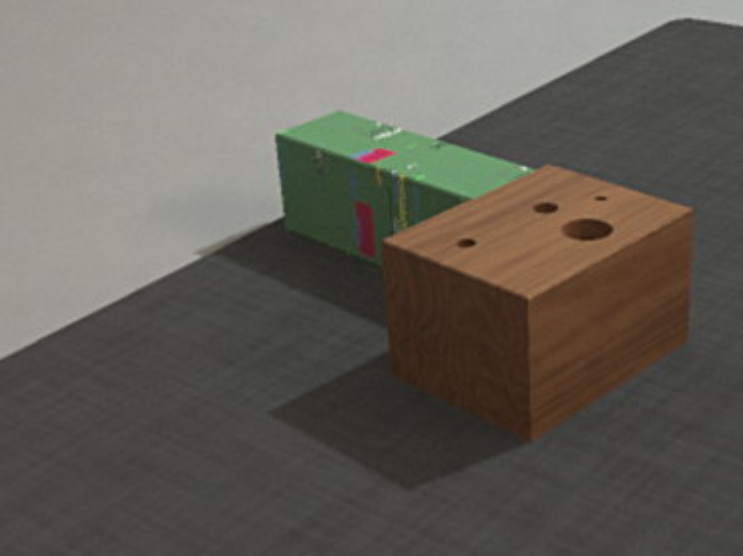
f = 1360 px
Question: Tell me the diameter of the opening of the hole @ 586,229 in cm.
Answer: 1.6 cm

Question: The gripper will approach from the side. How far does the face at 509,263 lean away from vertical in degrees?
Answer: 90 deg

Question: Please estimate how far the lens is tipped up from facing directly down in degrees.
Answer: 64 deg

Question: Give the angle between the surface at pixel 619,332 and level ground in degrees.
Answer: 90 deg

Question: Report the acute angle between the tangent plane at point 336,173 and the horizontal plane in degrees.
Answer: 90 deg

